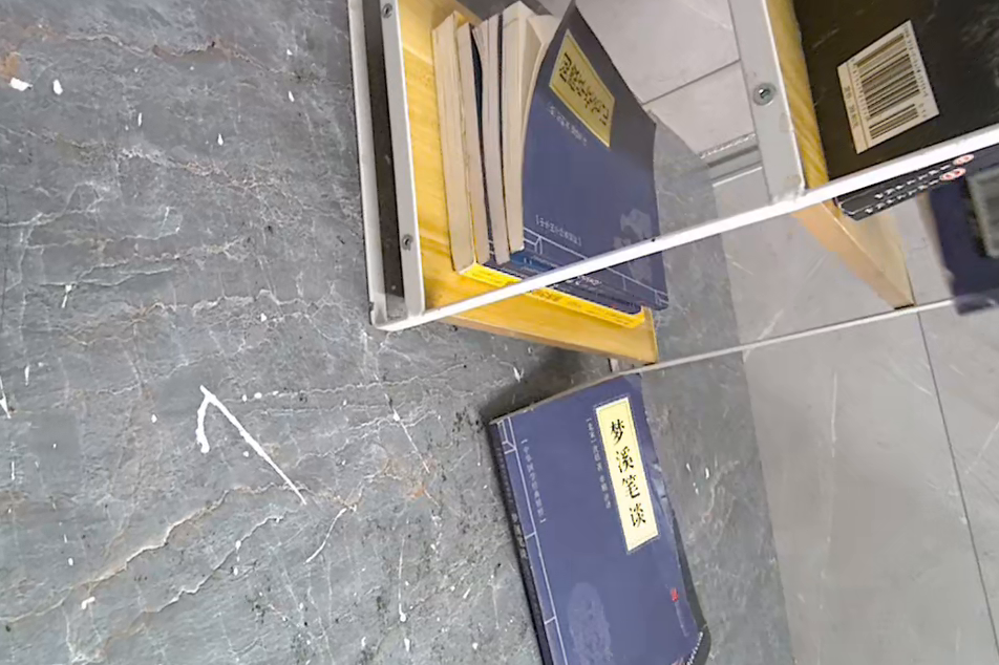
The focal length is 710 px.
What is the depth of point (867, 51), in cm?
28.3
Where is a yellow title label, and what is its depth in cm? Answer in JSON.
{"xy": [616, 414], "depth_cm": 48.5}
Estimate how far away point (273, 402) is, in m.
0.319
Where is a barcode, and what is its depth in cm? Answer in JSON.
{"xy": [889, 95], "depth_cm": 27.4}
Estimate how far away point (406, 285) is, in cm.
36.2
